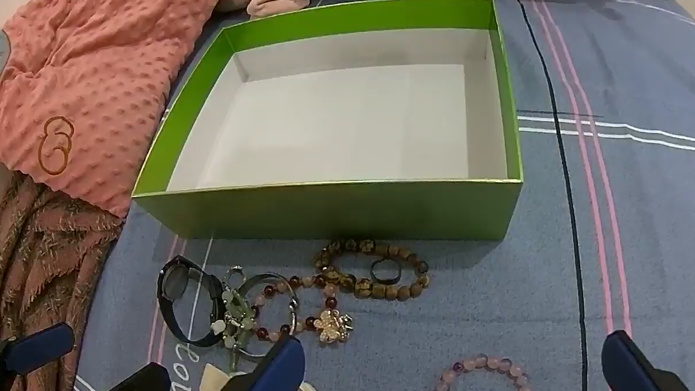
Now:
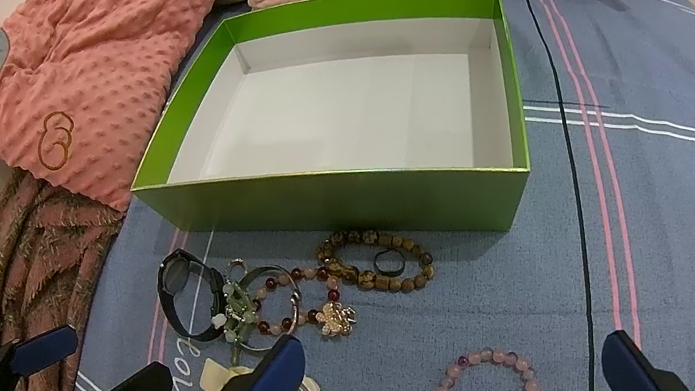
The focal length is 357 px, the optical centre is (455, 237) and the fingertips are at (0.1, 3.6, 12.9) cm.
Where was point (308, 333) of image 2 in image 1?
[305, 340]
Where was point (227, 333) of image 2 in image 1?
[226, 339]
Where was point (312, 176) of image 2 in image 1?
[310, 186]
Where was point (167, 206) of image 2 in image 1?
[167, 213]
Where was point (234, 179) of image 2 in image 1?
[233, 187]
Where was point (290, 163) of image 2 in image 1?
[287, 173]
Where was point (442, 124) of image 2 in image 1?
[438, 135]
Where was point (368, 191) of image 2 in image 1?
[365, 201]
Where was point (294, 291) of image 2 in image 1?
[292, 299]
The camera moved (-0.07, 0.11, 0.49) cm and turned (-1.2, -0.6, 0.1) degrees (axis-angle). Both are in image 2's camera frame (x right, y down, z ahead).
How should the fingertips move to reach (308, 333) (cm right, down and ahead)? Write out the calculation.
In image 1: (305, 340)
Lens distortion: too large to triangulate
Estimated depth ≈ 21.4 cm
Right of the camera ≈ -9.7 cm
Down from the camera ≈ 6.3 cm
Offset = (right, down, depth) − fingertips = (-9.7, 6.3, 21.4) − (0.1, 3.6, 12.9) = (-9.8, 2.7, 8.5) cm
Would closing now pinch that exact spot? no
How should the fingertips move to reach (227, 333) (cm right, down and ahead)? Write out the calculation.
In image 1: (226, 339)
Lens distortion: too large to triangulate
Estimated depth ≈ 19.4 cm
Right of the camera ≈ -15.1 cm
Down from the camera ≈ 6.3 cm
Offset = (right, down, depth) − fingertips = (-15.1, 6.3, 19.4) − (0.1, 3.6, 12.9) = (-15.2, 2.7, 6.5) cm
Would closing now pinch that exact spot? no
